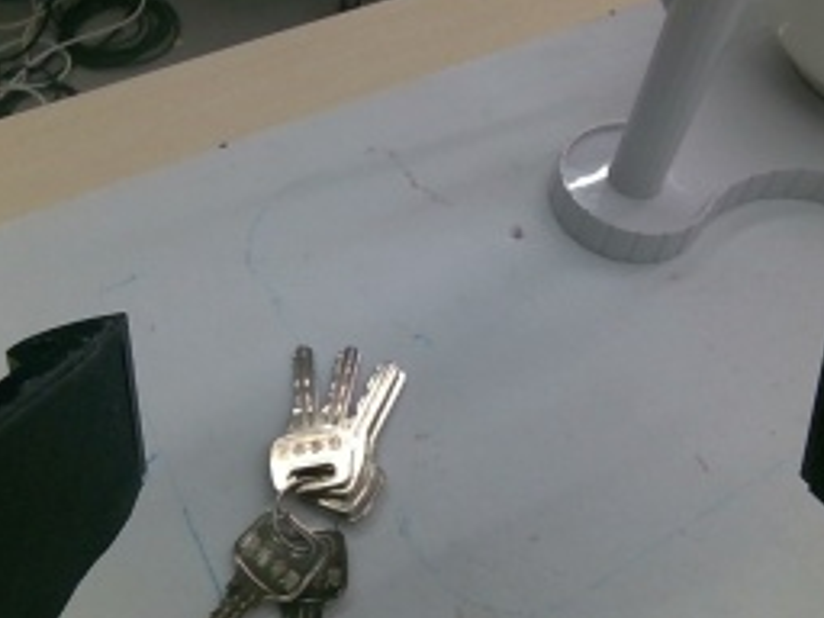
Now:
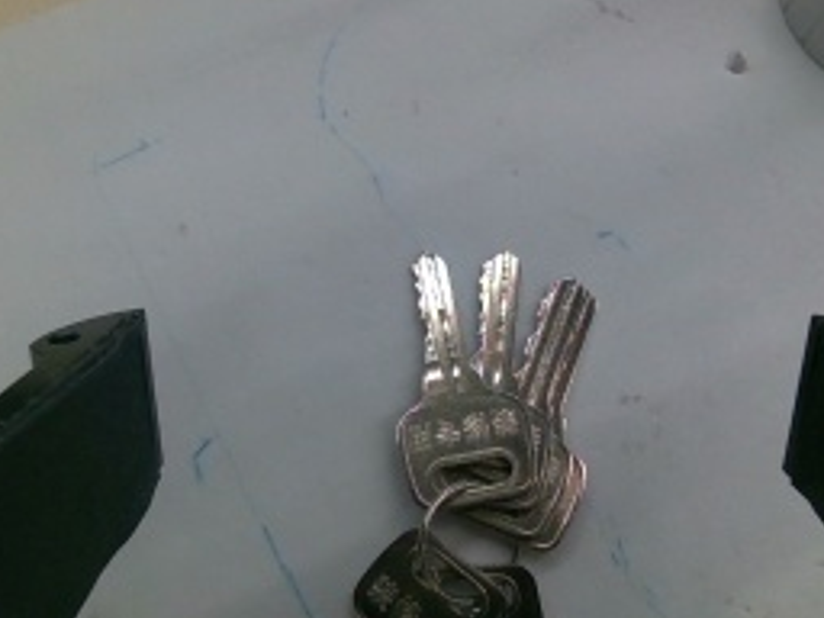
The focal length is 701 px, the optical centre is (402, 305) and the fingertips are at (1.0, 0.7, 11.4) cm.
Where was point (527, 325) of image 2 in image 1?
[360, 389]
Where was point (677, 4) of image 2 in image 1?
[482, 196]
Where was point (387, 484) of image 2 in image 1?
[262, 483]
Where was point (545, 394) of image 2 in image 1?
[364, 428]
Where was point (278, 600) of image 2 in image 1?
[188, 550]
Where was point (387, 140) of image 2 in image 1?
[286, 277]
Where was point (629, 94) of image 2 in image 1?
[444, 251]
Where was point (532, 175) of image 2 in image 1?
[375, 300]
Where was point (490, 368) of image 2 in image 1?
[333, 413]
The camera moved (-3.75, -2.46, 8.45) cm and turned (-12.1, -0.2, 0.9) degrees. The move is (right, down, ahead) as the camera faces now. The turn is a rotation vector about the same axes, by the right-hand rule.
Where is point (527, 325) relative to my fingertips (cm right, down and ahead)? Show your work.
Match in image 1: (360, 389)
Lens distortion: small
Corrected for the turn = (360, 389) rotated by (12.1, 0.2, -0.9) degrees = (363, 241)
Disparity in x = 363 − 527 = -164 px
Pixels from centre = 363 − 402 = -39 px
Depth = (focal length × move right − pixels from centre × move ahead) ÷ disparity = (701 × (-3.75) − (-39) × 8.45) ÷ (-164) = (-2628.75 − (-329.55)) ÷ (-164) = -2299.2 ÷ (-164) = 14.0 cm
Right of the camera = (x − centre x) × depth ÷ focal length = (527 − 402) × 14.0 ÷ 701 = 2.5 cm
Down from the camera = (y − centre y) × depth ÷ focal length = (325 − 305) × 14.0 ÷ 701 = 0.4 cm
Offset = (right, down, depth) − fingertips = (2.5, 0.4, 14.0) − (1.0, 0.7, 11.4) = (1.5, -0.3, 2.6) cm
Would the fingertips close on that exact spot? no
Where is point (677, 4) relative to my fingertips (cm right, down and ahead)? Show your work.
Match in image 1: (482, 196)
Lens distortion: small
Corrected for the turn = (482, 196) rotated by (12.1, 0.2, -0.9) degrees = (486, 35)
Disparity in x = 486 − 677 = -191 px
Pixels from centre = 486 − 402 = 84 px
Depth = (focal length × move right − pixels from centre × move ahead) ÷ disparity = (701 × (-3.75) − 84 × 8.45) ÷ (-191) = (-2628.75 − 709.8) ÷ (-191) = -3338.55 ÷ (-191) = 17.5 cm
Right of the camera = (x − centre x) × depth ÷ focal length = (677 − 402) × 17.5 ÷ 701 = 6.9 cm
Down from the camera = (y − centre y) × depth ÷ focal length = (4 − 305) × 17.5 ÷ 701 = -7.5 cm
Offset = (right, down, depth) − fingertips = (6.9, -7.5, 17.5) − (1.0, 0.7, 11.4) = (5.9, -8.2, 6.1) cm
Would the fingertips close on that exact spot? no
